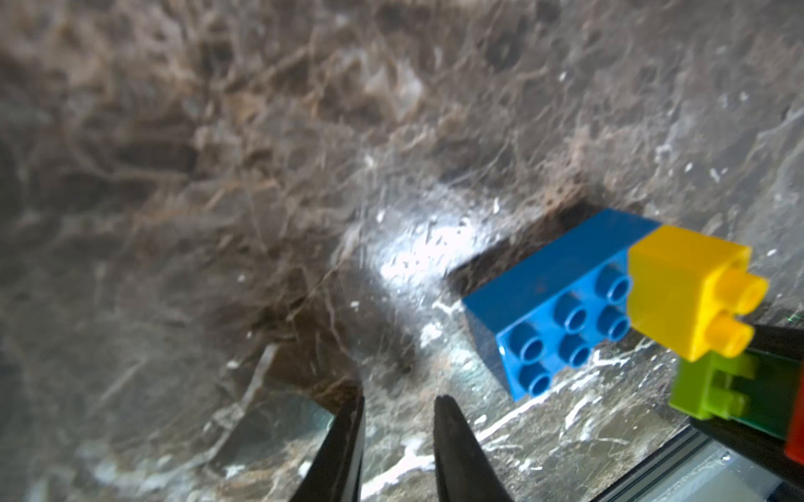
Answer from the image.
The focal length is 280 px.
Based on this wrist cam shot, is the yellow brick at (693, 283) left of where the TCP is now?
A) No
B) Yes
A) No
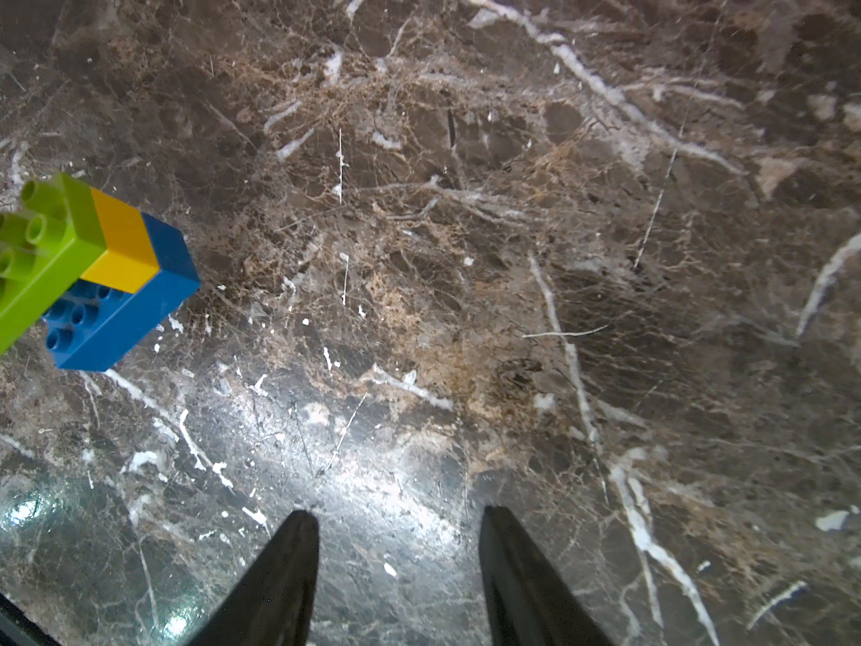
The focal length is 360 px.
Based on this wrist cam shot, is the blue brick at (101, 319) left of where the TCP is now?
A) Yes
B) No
A) Yes
